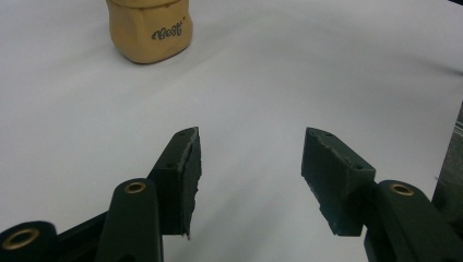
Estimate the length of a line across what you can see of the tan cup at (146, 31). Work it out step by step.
Real size ≈ 7.9 cm
Edge pixels: (110, 31), (191, 31)
Apparent size = 191 - 110 = 81 px
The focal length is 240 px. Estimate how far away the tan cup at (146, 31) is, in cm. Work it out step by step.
Depth = focal length · real size / apparent size = 240 · 7.9 / 81 = 23.4 cm
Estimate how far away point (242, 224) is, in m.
0.170
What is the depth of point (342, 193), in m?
0.074
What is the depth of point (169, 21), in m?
0.224
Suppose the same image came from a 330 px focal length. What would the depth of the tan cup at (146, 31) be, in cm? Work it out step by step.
Depth = focal length · real size / apparent size = 330 · 7.9 / 81 = 32.2 cm
